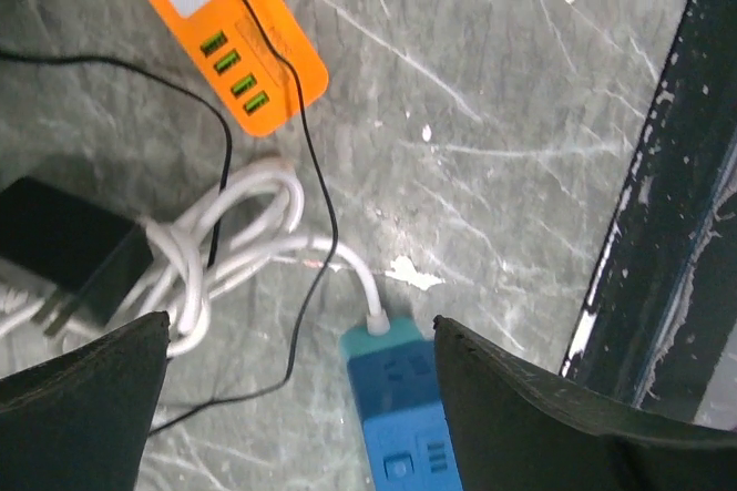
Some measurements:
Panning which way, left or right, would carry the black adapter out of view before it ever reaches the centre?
right
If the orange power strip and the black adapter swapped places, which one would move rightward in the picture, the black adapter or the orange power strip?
the black adapter
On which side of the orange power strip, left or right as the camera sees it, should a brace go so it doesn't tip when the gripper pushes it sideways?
left
